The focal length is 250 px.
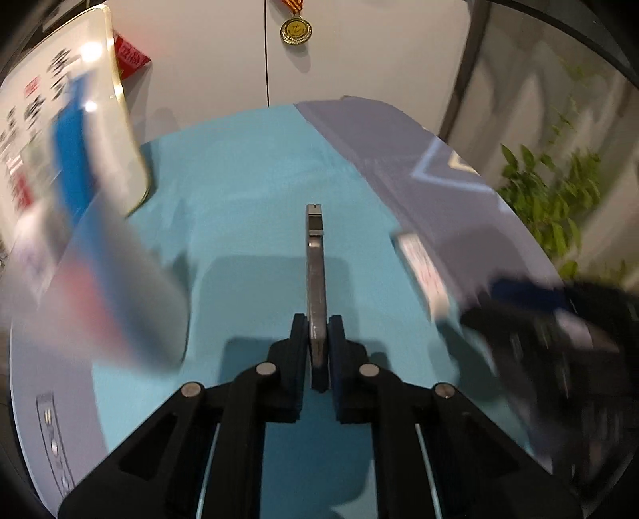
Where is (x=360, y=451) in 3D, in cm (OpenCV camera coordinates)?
(2.0, 9.6, 9.4)

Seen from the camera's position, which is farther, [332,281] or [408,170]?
[408,170]

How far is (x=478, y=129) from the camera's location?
1.929ft

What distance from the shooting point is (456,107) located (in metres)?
0.59

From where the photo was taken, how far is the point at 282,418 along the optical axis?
67mm

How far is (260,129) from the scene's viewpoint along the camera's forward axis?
25.4 centimetres

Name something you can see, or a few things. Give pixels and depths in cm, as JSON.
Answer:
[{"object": "slim grey metal utility knife", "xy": [316, 272], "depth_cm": 13.2}]

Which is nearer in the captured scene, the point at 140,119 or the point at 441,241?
the point at 441,241

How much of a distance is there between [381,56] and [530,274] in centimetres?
55.4

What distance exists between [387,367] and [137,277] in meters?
0.13

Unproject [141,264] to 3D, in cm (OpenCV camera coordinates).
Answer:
(-7.5, 0.2, 8.2)

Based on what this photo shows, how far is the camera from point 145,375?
0.09 meters

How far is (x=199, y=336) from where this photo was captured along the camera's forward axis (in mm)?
124

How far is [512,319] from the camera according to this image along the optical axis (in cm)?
8.4

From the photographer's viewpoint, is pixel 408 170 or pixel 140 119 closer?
pixel 408 170

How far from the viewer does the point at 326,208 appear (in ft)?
0.60

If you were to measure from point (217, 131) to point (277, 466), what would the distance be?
12.78 inches

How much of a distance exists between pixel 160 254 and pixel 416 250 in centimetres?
18.1
